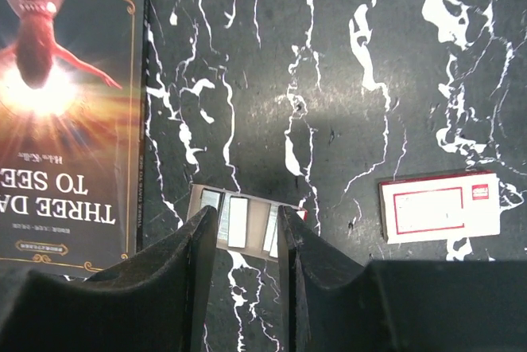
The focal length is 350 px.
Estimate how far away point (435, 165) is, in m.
0.22
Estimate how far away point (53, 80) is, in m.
0.23
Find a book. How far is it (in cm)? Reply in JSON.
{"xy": [36, 52], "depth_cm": 23.0}
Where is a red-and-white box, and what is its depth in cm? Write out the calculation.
Position in the image: (439, 208)
Opposite edges: (381, 212), (499, 202)
Span in the image = sqrt((499 - 381)^2 + (212 - 202)^2) = 118 px
Actual span: about 7.2 cm
Depth = focal length * actual span / span in the image = 350 * 7.2 / 118 = 21.4 cm
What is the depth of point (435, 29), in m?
0.21
